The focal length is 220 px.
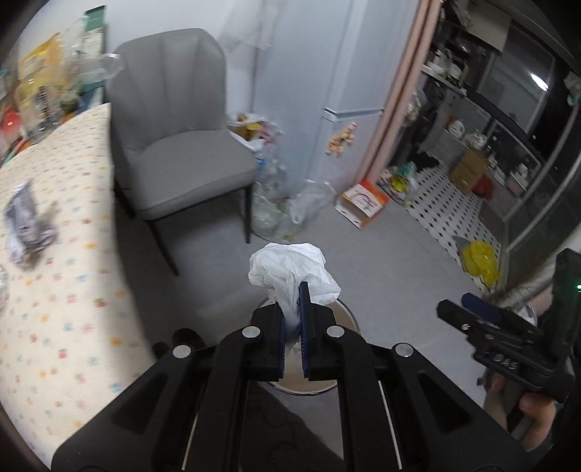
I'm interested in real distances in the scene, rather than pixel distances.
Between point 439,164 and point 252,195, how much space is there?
234.1 centimetres

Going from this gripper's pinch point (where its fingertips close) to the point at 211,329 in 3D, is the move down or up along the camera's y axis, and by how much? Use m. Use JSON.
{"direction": "down", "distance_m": 0.336}

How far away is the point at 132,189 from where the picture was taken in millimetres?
563

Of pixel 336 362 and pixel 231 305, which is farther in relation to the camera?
pixel 231 305

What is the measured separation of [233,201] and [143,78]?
777 mm

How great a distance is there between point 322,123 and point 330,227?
1.810 ft

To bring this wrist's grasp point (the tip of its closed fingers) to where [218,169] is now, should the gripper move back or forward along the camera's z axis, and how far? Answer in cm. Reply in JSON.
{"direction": "forward", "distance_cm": 53.6}

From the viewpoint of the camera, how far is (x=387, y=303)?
3.141 feet

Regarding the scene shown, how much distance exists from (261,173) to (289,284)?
89.1 centimetres

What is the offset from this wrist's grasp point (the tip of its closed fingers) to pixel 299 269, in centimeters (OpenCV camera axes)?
(0.6, -1.3, 0.2)

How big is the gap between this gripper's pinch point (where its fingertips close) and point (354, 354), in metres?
0.072

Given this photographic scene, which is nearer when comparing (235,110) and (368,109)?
(368,109)

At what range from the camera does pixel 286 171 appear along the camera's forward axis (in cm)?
111.7

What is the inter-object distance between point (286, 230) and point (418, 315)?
794 mm

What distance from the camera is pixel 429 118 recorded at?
52.22 inches

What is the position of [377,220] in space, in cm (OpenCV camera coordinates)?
(52.3, -7.3, 127.8)

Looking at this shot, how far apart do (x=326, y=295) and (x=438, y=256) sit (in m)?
1.416

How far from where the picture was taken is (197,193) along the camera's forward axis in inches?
24.15

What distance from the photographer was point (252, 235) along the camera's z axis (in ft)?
3.475

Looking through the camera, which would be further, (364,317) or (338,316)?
(364,317)

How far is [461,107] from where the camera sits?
1.708 m

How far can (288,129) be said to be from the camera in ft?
3.207

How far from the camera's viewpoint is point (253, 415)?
0.243 meters

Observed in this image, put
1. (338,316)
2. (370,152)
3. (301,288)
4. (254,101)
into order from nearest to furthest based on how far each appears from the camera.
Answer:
(301,288) → (338,316) → (254,101) → (370,152)

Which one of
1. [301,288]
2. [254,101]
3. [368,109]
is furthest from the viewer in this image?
[254,101]

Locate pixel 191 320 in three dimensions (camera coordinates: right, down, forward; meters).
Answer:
(-0.388, 0.345, 0.768)

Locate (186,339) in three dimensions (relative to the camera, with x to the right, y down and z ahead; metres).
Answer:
(-0.355, 0.363, 0.641)
